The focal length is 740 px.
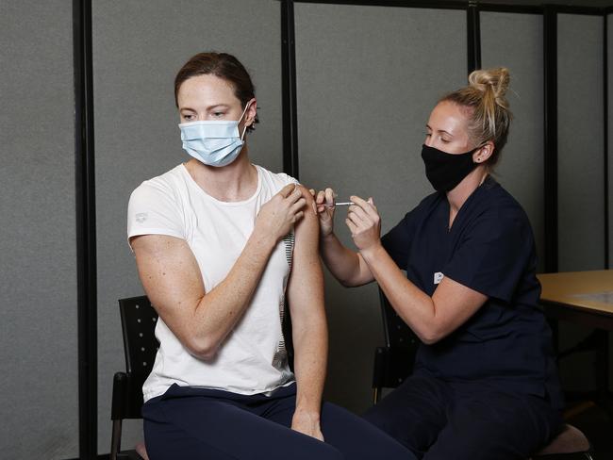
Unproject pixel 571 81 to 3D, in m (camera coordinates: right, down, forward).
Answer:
(1.30, -0.73, 3.62)

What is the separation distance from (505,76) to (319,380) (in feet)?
3.16

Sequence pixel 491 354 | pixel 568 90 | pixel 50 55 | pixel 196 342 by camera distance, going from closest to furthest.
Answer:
pixel 196 342
pixel 491 354
pixel 50 55
pixel 568 90

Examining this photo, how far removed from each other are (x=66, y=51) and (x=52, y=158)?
0.43 metres

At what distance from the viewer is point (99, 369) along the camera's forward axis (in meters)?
2.99

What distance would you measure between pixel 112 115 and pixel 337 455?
1.98 m

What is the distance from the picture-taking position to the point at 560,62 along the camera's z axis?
3.58 meters

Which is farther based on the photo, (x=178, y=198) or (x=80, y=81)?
(x=80, y=81)

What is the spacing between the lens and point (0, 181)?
287 centimetres

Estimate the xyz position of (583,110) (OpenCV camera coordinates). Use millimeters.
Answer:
(1369, -590, 3662)

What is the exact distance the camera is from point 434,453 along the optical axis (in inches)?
66.0

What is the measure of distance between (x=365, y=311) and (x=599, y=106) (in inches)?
62.4

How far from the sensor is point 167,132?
3.04m

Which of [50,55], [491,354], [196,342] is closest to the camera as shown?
[196,342]

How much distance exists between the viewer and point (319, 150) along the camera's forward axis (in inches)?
127

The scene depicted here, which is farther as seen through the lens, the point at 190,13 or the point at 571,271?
the point at 571,271

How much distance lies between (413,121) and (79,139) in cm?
146

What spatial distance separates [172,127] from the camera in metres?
3.04

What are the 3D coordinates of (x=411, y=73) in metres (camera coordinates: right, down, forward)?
(0.48, -0.71, 3.36)

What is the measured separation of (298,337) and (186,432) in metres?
0.36

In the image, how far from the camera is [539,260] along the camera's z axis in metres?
3.62

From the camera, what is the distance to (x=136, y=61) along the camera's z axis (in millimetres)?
2980

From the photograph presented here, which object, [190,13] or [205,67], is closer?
[205,67]
